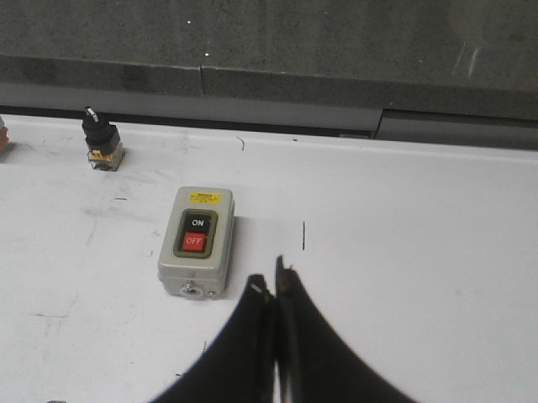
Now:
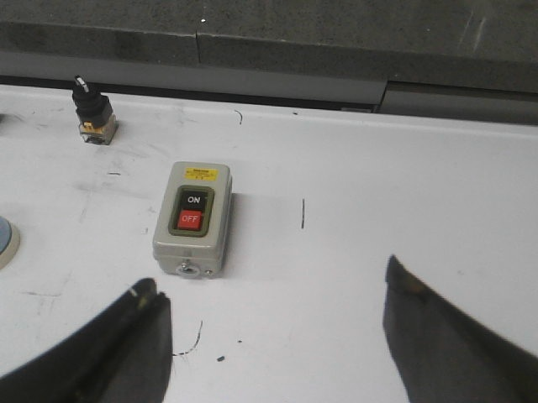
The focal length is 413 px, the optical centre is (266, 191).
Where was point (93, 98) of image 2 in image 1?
[102, 127]
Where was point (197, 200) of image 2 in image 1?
[201, 223]
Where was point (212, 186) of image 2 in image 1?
[215, 210]
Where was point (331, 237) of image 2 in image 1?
[331, 259]
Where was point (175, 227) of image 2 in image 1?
[179, 249]
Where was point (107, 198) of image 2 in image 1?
[113, 222]
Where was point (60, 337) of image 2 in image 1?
[66, 358]
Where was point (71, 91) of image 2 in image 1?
[81, 121]
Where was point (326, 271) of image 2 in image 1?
[327, 292]
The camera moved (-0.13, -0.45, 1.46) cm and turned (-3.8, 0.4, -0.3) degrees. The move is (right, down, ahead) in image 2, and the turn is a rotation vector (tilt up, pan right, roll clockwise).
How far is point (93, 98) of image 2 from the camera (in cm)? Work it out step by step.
Match in image 1: (102, 127)
Lens distortion: small
With the camera's turn undone = (102, 127) rotated by (3.8, -0.4, 0.3) degrees = (97, 98)
Shift in x = 97 − 93 = 4 px, too small to triangulate
Depth by eye ≈ 43.2 cm
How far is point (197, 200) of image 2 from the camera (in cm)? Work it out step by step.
Match in image 1: (201, 223)
Lens distortion: small
With the camera's turn undone = (201, 223) rotated by (3.8, -0.4, 0.3) degrees = (198, 195)
Shift in y = 195 − 200 = -5 px, too small to triangulate
Depth by eye ≈ 36.3 cm
